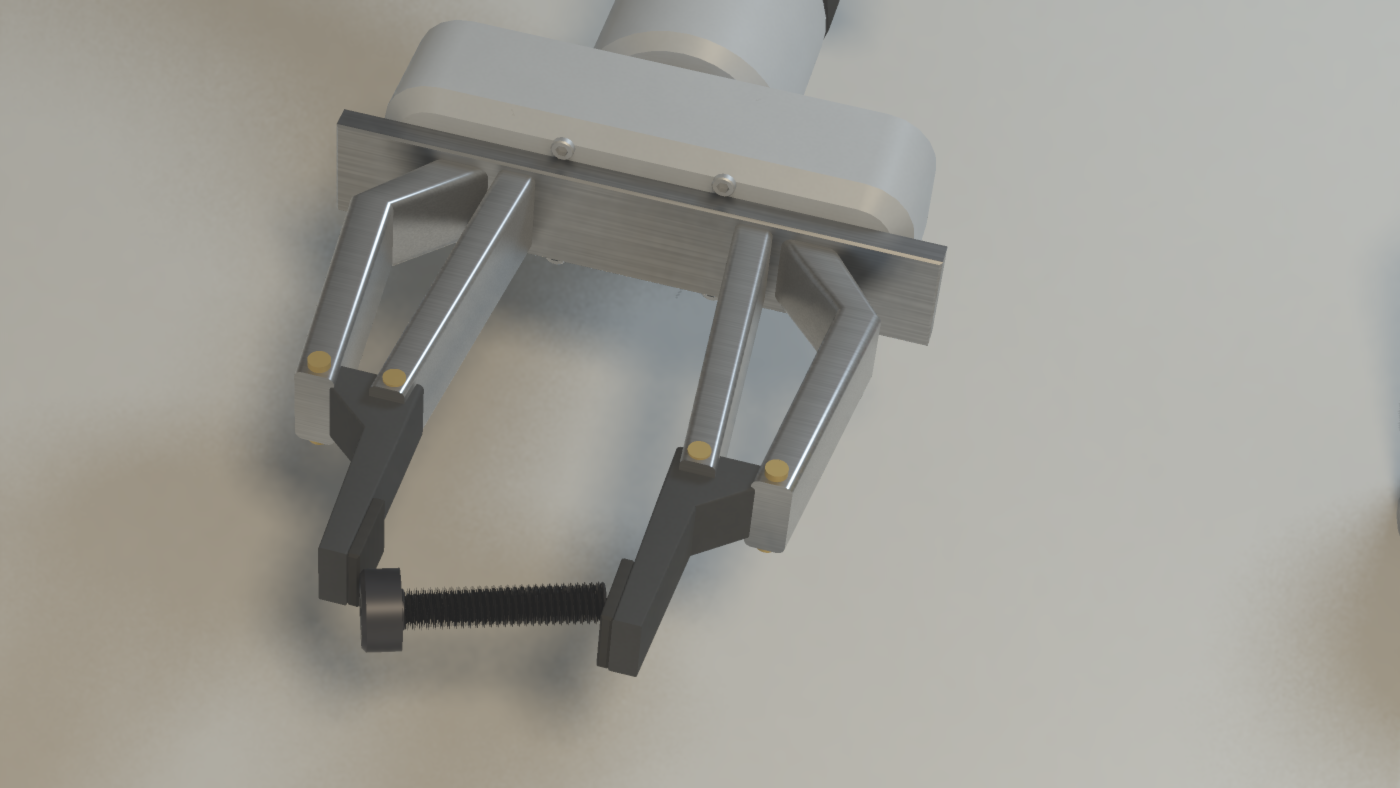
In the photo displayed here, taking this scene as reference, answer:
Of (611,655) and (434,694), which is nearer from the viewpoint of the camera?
(611,655)

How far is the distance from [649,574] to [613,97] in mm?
121

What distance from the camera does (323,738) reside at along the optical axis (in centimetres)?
66.3

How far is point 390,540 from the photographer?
2.318 feet

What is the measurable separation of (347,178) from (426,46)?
32 mm

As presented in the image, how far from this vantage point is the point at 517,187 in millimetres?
650

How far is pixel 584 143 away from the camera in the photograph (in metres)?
0.652

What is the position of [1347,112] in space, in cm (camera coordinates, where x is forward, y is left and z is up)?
(87.5, -17.7, 7.7)

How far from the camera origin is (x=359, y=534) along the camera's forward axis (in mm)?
583

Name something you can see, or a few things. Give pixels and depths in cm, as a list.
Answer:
- bolt (465, 607): 57.9 cm

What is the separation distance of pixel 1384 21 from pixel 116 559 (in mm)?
413

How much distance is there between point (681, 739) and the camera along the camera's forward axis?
67.7cm

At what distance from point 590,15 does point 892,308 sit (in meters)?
0.232

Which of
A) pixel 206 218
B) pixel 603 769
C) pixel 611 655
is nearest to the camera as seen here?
pixel 611 655

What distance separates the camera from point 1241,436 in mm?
772

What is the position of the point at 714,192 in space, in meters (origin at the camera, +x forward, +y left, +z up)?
(0.651, -0.003, 0.041)

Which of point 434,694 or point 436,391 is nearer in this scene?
point 436,391

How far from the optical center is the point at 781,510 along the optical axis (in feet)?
1.974
